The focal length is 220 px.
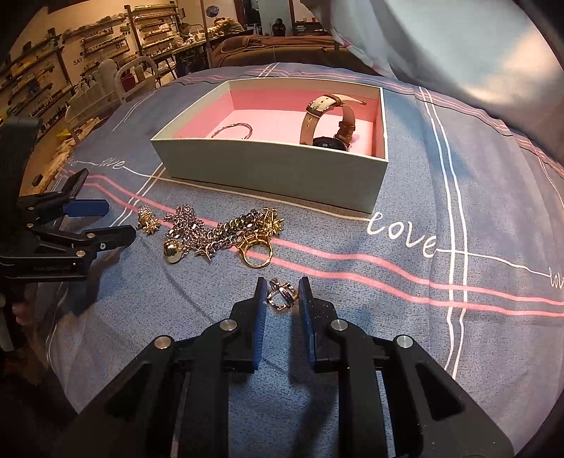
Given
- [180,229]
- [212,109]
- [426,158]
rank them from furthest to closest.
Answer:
1. [212,109]
2. [426,158]
3. [180,229]

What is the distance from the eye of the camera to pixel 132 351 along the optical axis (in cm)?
10.1

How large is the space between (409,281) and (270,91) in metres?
0.257

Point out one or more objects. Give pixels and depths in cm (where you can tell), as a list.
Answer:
- thin bangle [232, 128]
- blue-grey cloth [440, 197]: 16.2 cm
- small ornate ring [280, 299]
- pale green box [267, 173]: 15.4 cm
- gold ring [257, 254]
- strap watch [327, 119]

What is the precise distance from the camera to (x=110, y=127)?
0.343 meters

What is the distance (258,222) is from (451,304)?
15.3 centimetres

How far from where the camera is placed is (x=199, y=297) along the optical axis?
0.127 meters

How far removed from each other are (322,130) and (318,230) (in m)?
0.130

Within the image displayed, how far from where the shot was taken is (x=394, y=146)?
7.71 inches

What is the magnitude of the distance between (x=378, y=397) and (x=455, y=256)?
0.142 meters

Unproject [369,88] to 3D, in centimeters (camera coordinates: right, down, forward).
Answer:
(9.7, -15.4, 18.9)

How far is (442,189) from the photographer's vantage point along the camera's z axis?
0.167 metres

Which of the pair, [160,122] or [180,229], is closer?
[180,229]

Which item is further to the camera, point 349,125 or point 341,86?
point 341,86

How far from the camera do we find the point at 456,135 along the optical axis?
8.21 inches

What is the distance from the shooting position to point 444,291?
0.383ft

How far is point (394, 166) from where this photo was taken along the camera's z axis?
0.179m

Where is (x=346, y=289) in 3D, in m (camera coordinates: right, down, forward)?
(0.039, 0.037, 0.122)
